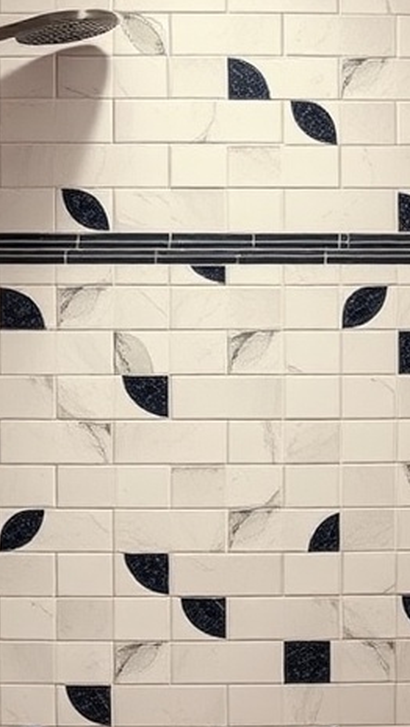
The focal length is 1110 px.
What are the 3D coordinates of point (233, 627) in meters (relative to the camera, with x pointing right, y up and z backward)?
(0.06, -0.56, -2.32)

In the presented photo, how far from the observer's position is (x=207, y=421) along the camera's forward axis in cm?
234

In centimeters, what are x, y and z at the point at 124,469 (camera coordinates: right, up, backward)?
(-17, -23, -233)

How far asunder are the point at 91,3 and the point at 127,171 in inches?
14.2

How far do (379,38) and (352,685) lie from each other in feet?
4.52

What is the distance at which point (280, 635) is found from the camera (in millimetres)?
2318

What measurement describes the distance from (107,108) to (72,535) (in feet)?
2.95

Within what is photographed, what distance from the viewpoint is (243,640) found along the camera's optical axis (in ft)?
7.61

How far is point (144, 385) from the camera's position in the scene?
2.34 meters

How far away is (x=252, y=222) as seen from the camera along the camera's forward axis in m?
2.35

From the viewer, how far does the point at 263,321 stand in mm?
2342

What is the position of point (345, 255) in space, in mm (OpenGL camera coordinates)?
(296, 226, -2358)

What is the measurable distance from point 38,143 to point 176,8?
404mm

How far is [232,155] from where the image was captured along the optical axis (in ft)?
7.75

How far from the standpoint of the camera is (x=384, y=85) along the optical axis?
94.1 inches

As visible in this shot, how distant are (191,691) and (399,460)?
66cm

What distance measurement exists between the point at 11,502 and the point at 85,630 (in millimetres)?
313

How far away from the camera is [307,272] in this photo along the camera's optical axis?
235cm
